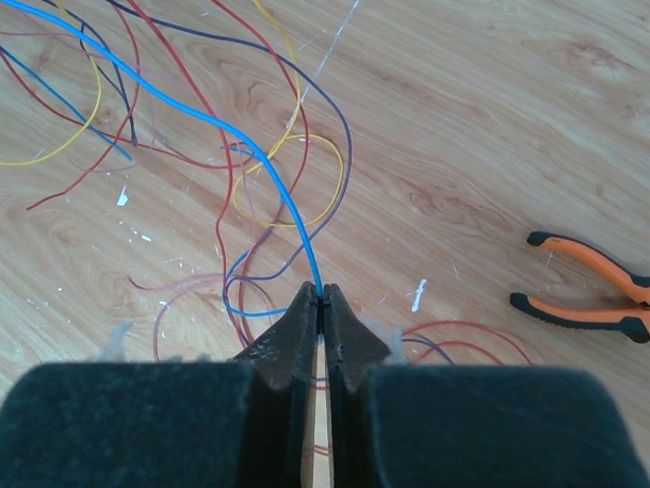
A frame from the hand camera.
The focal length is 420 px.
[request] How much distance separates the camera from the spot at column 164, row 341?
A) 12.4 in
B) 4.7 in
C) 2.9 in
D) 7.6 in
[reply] A)
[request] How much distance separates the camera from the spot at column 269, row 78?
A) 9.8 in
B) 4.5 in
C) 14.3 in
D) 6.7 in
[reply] C)
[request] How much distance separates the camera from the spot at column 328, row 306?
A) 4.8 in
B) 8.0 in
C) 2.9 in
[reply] A)
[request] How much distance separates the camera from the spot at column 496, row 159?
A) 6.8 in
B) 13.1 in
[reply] B)
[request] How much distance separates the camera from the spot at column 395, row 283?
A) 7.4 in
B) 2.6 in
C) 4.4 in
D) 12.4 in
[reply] D)
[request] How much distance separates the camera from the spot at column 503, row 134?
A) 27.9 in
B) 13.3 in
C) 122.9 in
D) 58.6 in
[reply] B)
